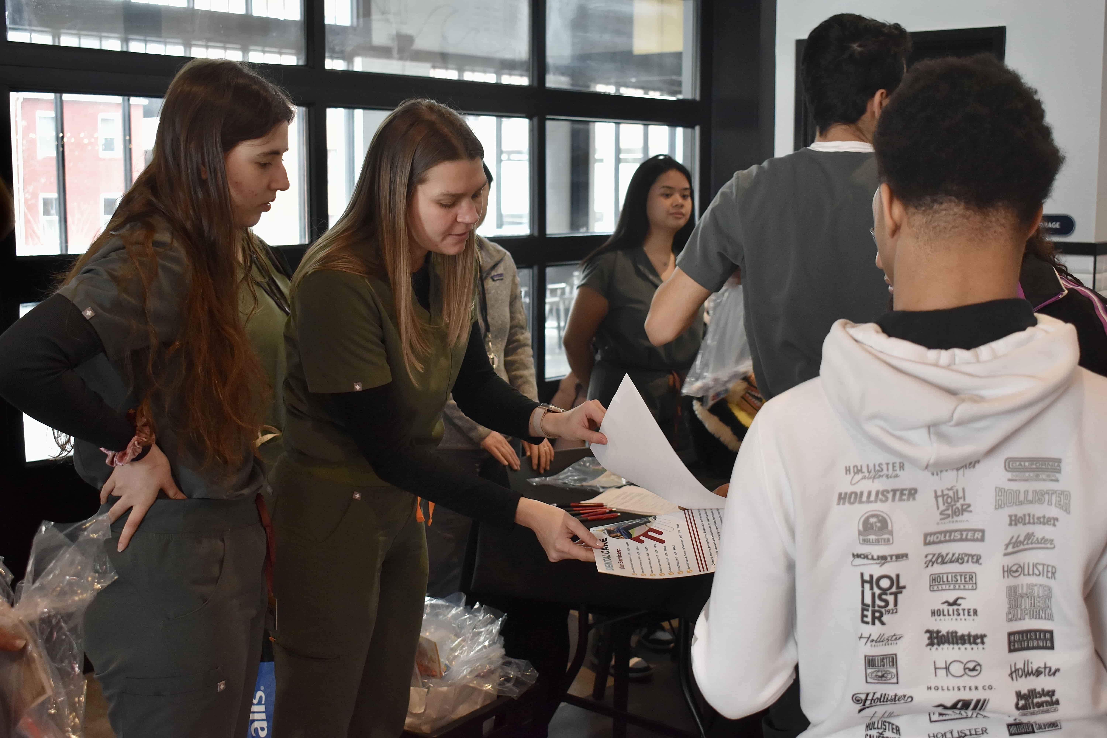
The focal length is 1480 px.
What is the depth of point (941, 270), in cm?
161.5
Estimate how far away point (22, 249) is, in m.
3.22
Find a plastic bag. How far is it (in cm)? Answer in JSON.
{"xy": [721, 349], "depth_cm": 275.6}
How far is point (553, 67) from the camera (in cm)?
437.4
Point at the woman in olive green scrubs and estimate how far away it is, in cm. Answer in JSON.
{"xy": [631, 297], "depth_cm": 367.3}
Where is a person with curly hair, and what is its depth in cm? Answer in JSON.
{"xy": [798, 216], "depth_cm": 226.0}
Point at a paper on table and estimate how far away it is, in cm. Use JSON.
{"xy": [646, 453], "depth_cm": 215.7}
